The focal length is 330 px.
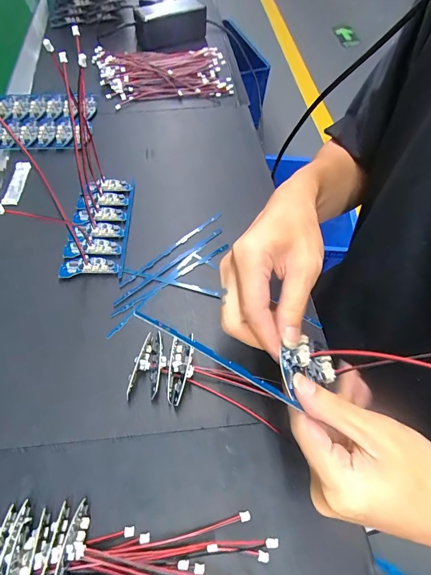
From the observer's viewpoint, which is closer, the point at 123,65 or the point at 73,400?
the point at 73,400

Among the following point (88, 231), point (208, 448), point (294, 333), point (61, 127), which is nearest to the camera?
point (294, 333)

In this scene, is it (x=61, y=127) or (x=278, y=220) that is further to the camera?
(x=61, y=127)

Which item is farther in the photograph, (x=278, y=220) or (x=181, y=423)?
(x=181, y=423)

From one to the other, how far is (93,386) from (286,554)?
205mm

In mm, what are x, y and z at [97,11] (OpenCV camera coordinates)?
(-236, -536, 655)

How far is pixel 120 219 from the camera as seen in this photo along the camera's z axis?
0.403 meters

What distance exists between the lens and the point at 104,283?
1.156 feet

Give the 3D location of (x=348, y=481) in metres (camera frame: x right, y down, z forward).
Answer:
(0.072, 0.108, 0.182)

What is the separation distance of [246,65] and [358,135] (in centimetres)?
131.9

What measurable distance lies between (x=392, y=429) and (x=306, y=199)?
17.1cm

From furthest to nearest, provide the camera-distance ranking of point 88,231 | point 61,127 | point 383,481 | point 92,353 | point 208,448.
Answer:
point 61,127
point 88,231
point 92,353
point 208,448
point 383,481

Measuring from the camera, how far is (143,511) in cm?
24.2

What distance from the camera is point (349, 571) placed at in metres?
0.234

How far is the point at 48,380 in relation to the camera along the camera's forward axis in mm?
292

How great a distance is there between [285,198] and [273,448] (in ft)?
0.680

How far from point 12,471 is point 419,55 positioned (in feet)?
1.455

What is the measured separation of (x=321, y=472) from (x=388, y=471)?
3.6cm

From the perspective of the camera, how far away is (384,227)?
317mm

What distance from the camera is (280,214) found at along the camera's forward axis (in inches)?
9.99

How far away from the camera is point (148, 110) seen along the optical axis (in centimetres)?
53.8

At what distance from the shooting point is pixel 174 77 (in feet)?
1.861

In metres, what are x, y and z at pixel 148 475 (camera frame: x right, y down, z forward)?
(-0.056, 0.155, 0.256)
